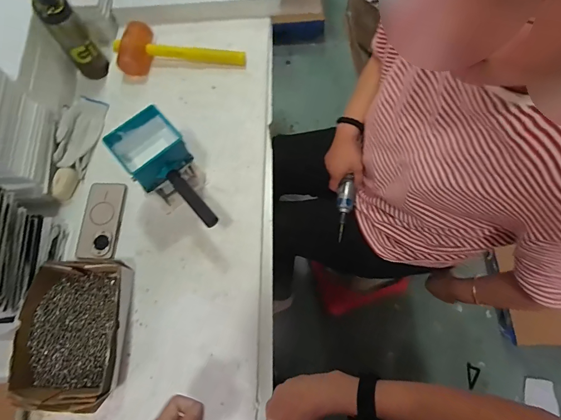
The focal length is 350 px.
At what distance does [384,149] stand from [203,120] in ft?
1.411

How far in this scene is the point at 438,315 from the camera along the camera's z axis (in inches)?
58.25

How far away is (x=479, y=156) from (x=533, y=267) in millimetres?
201

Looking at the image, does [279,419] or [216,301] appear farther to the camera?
[216,301]

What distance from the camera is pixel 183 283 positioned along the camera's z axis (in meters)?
0.709

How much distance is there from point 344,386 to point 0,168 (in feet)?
2.332

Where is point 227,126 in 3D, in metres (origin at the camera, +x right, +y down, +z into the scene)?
(-0.123, -0.193, 0.819)

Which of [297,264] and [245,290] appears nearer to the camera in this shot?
[245,290]

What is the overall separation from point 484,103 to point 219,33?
28.41 inches

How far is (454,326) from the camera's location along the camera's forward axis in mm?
1479

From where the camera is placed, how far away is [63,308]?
0.658 meters

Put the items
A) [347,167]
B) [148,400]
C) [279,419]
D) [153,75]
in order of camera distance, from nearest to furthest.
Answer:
[279,419]
[148,400]
[347,167]
[153,75]

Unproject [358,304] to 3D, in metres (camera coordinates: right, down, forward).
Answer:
(0.336, 0.409, 1.507)

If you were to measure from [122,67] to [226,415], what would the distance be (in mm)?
801

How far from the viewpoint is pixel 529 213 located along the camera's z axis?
0.456 metres

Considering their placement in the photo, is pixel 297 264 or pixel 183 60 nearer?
pixel 183 60

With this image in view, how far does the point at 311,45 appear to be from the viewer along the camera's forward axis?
195.6cm

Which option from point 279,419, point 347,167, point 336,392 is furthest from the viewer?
point 347,167

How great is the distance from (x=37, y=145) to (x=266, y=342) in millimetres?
629

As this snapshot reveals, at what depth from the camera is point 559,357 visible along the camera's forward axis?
4.565 feet

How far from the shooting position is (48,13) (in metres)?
0.728

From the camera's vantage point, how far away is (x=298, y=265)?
1.493m

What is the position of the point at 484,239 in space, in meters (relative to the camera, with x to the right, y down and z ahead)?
(0.376, 0.055, 0.641)
